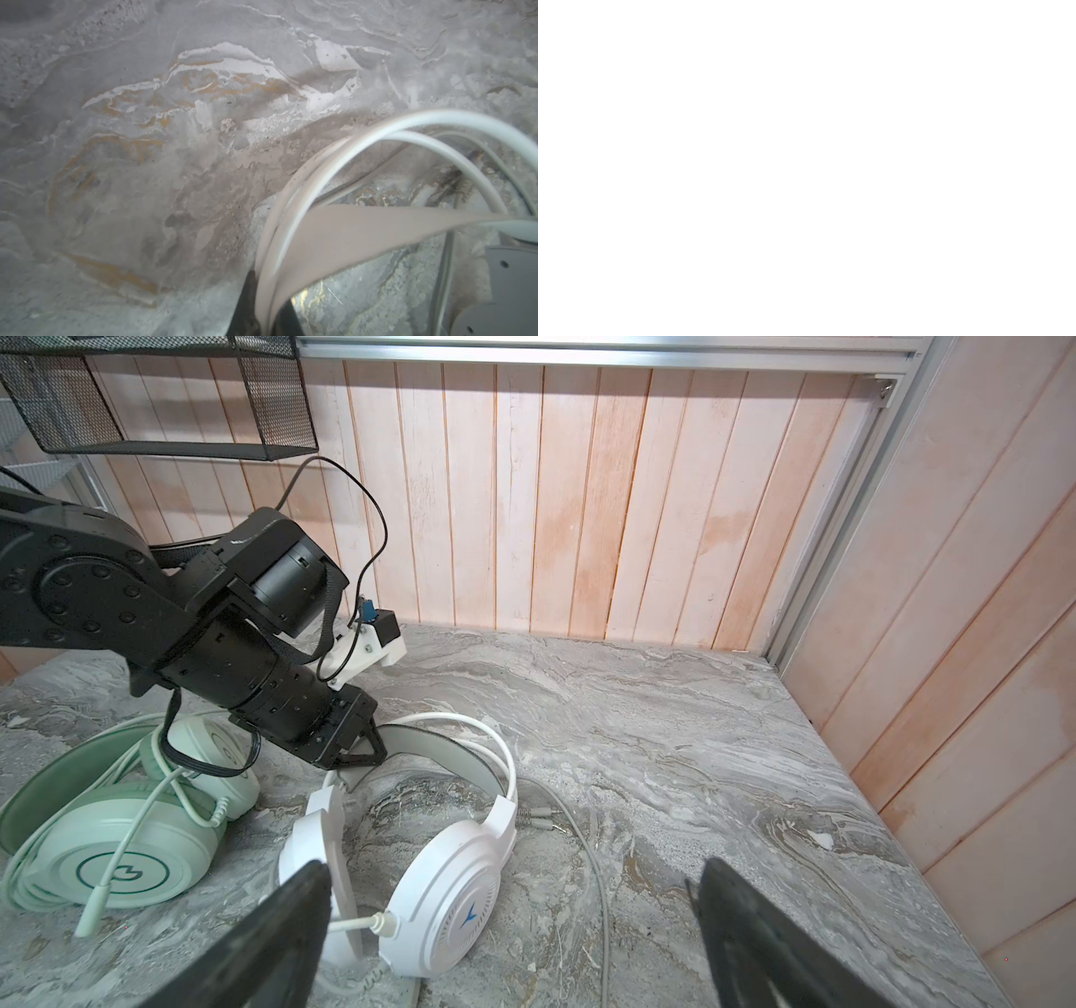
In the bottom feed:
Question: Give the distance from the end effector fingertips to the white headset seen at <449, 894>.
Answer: Roughly 15.7 cm.

